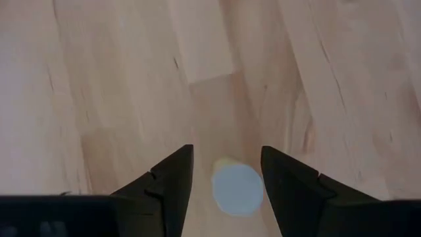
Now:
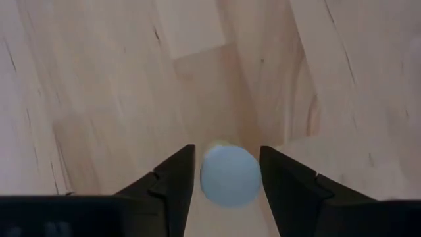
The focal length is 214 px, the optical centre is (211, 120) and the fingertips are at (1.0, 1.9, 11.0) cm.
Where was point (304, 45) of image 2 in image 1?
[302, 75]
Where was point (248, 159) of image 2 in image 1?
[251, 174]
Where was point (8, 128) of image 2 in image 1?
[42, 140]
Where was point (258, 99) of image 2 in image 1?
[261, 121]
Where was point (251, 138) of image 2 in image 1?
[254, 155]
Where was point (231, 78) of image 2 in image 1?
[238, 102]
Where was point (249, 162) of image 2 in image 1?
[253, 176]
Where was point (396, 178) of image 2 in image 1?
[382, 192]
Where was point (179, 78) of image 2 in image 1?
[193, 101]
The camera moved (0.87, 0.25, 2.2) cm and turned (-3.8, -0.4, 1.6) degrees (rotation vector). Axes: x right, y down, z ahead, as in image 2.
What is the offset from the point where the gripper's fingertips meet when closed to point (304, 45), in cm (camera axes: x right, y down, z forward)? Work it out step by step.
Match in image 1: (302, 75)
Lens distortion: small
With the camera's turn undone = (302, 75) rotated by (3.8, 0.4, -1.6) degrees = (304, 57)
Shift in y = 57 - 45 = 12 px
Pixels from centre = 57 - 120 = -63 px
Depth = (focal length × move down - pixels from centre × move ahead) / shift = (214 × 0.25 - (-63) × 2.2) / 12 = (53.5 - (-138.6)) / 12 = 192.1 / 12 = 16.0 cm
Right of the camera = (x - centre x) × depth / focal length = (304 - 211) × 16.0 / 214 = 7.0 cm
Down from the camera = (y - centre y) × depth / focal length = (45 - 120) × 16.0 / 214 = -5.6 cm
Offset = (right, down, depth) - fingertips = (7.0, -5.6, 16.0) - (1.0, 1.9, 11.0) = (6.0, -7.5, 5.0) cm
If I closed now, would that point be between the fingertips? no
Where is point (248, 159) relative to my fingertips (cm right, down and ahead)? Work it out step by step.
Match in image 1: (251, 174)
Lens distortion: small
With the camera's turn undone = (251, 174) rotated by (3.8, 0.4, -1.6) degrees = (253, 158)
Shift in x = 253 - 248 = 5 px, too small to triangulate
Depth ≈ 9.0 cm
Right of the camera = (x - centre x) × depth / focal length = (248 - 211) × 9.0 / 214 = 1.6 cm
Down from the camera = (y - centre y) × depth / focal length = (159 - 120) × 9.0 / 214 = 1.6 cm
Offset = (right, down, depth) - fingertips = (1.6, 1.6, 9.0) - (1.0, 1.9, 11.0) = (0.6, -0.3, -2.0) cm
If I closed now, would that point be between the fingertips? yes
